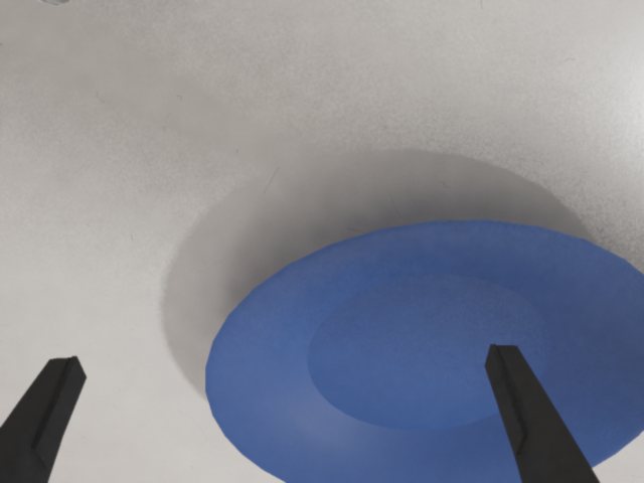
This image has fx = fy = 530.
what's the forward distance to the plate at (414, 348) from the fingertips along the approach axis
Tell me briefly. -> 1.7 in or so.
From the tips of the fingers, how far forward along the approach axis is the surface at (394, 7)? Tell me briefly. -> 1.8 in along the approach axis.
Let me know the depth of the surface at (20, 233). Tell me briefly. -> Its depth is about 7.1 in.
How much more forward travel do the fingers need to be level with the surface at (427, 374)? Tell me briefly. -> 1.7 in in the pointing direction.
